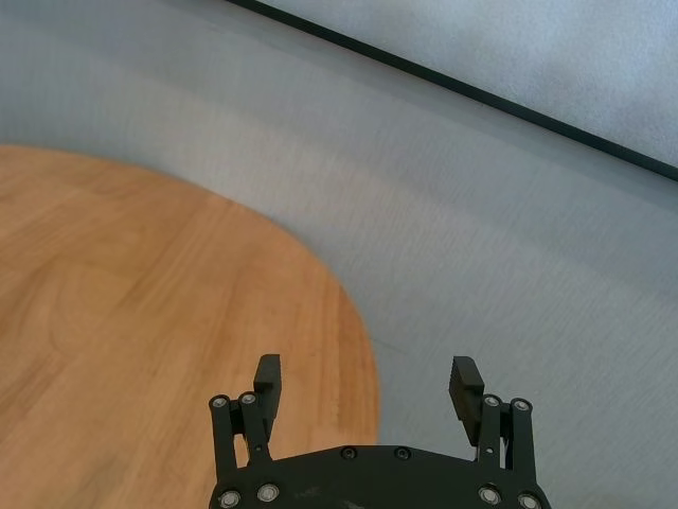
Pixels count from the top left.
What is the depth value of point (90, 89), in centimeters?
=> Roughly 58.6 centimeters.
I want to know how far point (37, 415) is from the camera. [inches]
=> The depth is 9.9 inches.
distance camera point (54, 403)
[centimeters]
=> That's 26.0 centimeters.
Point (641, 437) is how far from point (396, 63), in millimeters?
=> 597 millimeters
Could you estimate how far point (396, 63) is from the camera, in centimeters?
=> Close to 44.4 centimeters.
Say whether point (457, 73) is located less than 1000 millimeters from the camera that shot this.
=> yes
